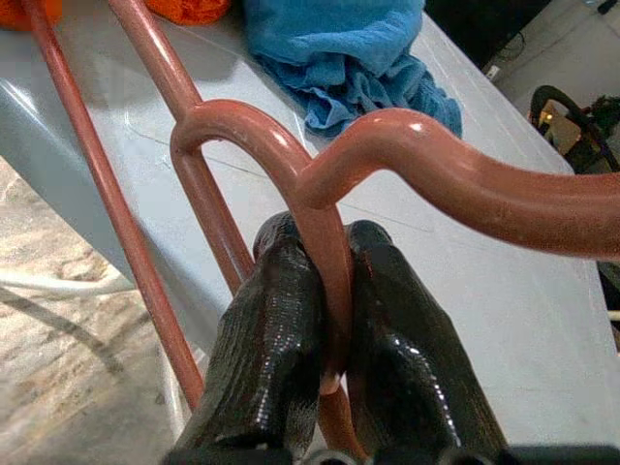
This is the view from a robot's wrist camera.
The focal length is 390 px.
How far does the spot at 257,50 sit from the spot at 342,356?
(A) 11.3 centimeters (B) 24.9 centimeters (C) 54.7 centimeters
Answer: (B)
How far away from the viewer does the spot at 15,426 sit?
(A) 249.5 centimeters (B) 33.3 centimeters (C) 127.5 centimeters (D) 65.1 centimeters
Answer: (D)
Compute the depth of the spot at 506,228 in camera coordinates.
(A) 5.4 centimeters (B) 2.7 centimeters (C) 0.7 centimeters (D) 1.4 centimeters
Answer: (A)
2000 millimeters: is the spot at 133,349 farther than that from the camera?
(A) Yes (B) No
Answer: (B)
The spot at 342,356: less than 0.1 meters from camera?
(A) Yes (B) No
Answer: (A)
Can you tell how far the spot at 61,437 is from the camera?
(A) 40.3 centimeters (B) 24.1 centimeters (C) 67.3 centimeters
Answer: (C)
